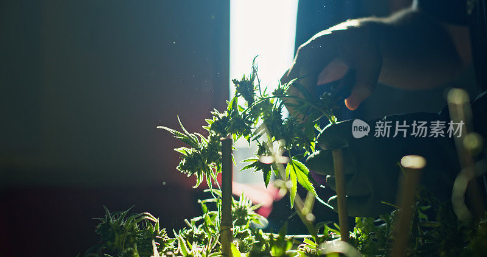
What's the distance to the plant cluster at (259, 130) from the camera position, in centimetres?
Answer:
Estimated at 40.4 cm.
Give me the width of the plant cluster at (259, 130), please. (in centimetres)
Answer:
Something like 19.4 cm.
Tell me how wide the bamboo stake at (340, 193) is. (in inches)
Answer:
Probably around 0.4 in.
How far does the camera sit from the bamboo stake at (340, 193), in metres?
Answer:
Approximately 0.389 m.
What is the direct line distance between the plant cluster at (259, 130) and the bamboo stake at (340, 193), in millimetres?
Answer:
Roughly 121 mm.
